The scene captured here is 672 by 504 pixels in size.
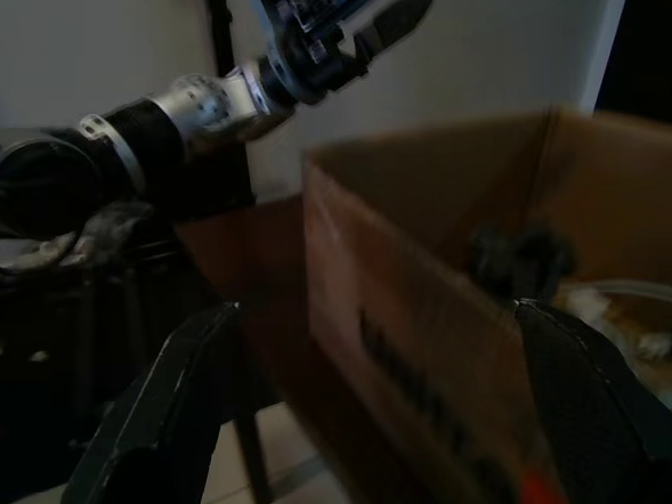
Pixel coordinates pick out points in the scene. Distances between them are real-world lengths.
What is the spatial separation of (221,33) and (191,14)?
6.1 cm

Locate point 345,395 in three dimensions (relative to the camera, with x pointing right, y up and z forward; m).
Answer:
(0.008, -0.118, 0.382)

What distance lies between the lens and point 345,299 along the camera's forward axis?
13.58 inches

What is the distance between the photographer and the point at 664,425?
6.7cm

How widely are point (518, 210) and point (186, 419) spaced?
49.7 cm

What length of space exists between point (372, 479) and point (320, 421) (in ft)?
0.207

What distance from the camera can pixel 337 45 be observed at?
0.346 meters

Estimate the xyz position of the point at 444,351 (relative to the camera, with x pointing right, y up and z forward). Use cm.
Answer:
(5.7, -5.2, 24.2)

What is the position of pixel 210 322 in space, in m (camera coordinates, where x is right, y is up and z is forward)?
(-0.025, -0.014, 0.093)

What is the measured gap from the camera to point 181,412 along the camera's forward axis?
0.073 m

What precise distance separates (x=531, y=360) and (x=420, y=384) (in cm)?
18.4

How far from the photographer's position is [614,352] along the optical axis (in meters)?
0.081

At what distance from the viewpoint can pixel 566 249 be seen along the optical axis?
37.9 centimetres

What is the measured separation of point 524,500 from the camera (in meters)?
0.214

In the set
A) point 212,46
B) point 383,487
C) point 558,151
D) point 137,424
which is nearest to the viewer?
point 137,424

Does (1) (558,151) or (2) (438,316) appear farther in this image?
(1) (558,151)

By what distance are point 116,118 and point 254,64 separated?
113 millimetres

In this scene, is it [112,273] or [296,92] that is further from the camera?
[112,273]

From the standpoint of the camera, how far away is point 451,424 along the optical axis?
0.257 metres

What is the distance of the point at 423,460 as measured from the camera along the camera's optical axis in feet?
0.985

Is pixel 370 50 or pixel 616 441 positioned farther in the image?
pixel 370 50

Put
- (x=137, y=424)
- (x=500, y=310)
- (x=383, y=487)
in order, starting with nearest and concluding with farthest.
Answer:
1. (x=137, y=424)
2. (x=500, y=310)
3. (x=383, y=487)

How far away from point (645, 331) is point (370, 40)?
35.6 centimetres
